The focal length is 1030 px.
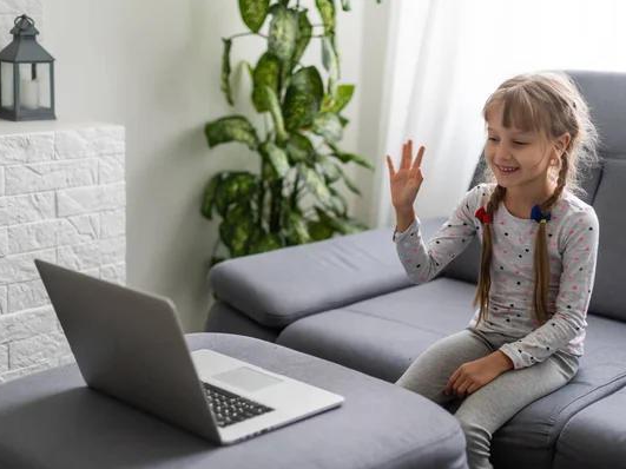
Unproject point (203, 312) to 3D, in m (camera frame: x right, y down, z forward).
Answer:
(-0.36, 0.25, 3.36)

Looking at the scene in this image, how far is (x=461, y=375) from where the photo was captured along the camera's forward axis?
1947 millimetres

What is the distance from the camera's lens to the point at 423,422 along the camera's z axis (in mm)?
1674

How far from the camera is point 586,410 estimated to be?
1880 mm

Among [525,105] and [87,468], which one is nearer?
[87,468]

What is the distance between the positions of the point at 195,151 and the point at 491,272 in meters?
1.33

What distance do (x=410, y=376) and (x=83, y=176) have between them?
1077 millimetres

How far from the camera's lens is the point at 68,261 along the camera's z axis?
8.72ft

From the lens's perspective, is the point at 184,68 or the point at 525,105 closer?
the point at 525,105

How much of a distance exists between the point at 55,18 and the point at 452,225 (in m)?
1.27

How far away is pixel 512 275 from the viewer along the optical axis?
2.06 meters

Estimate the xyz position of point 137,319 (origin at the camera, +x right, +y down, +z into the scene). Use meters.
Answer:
(-0.26, 0.13, 1.53)

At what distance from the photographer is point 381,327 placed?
7.58ft

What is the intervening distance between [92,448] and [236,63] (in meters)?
1.87

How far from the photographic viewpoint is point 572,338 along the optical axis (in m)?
1.96

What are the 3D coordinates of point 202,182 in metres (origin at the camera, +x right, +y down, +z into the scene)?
(-0.35, -0.16, 3.22)

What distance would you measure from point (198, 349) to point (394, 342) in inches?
17.9

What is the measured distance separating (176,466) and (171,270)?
5.82 feet

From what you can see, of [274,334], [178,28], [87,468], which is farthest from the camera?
[178,28]

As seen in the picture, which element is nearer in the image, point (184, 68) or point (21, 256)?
point (21, 256)

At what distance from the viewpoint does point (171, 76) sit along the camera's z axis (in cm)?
305

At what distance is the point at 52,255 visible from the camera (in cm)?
262

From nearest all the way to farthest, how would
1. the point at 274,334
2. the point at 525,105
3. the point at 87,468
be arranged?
the point at 87,468, the point at 525,105, the point at 274,334
